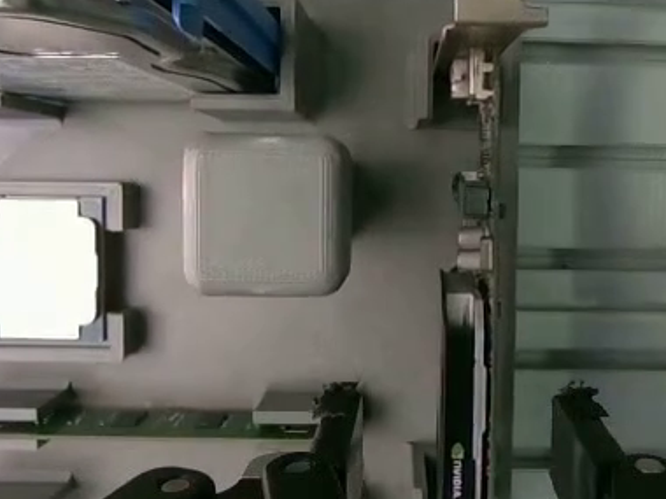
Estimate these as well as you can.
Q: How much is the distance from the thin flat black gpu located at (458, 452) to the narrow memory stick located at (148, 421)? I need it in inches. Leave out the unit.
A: 4.9
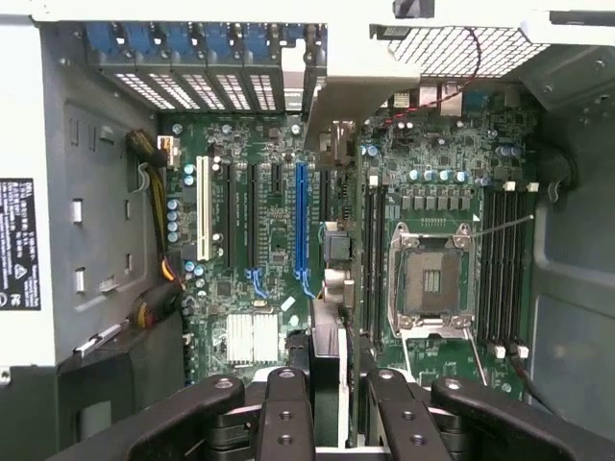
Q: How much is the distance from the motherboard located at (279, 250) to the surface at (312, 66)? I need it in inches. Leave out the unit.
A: 6.3
